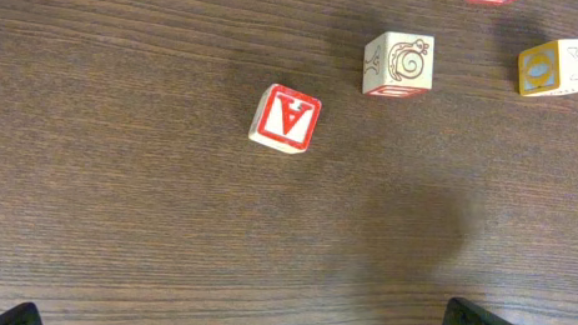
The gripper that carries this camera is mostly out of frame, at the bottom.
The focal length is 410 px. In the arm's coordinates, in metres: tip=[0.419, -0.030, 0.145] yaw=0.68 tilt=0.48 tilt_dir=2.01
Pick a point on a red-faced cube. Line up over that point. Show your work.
Red-faced cube: pixel (285, 116)
Going straight down, the gripper lands at: (210, 237)
Gap right in the image: about 0.039 m
Gap up in the image: about 0.070 m
Image right, in the arm's axes = (cos(yaw), sin(yaw)) = (cos(0.68), sin(0.68)) = (0.778, 0.629)
Image up, in the arm's axes = (-sin(yaw), cos(yaw)) = (-0.629, 0.778)
Move = gap right * image right + gap up * image up = 0.039 * (0.778, 0.629) + 0.070 * (-0.629, 0.778) = (-0.014, 0.079) m
Target = tip + move = (0.419, -0.030) + (-0.014, 0.079) = (0.405, 0.049) m
Length of the move = sqrt((-0.014)^2 + 0.079^2) = 0.080 m
Lined up before moving (within 0.02 m)? 0.080 >= 0.02, so no
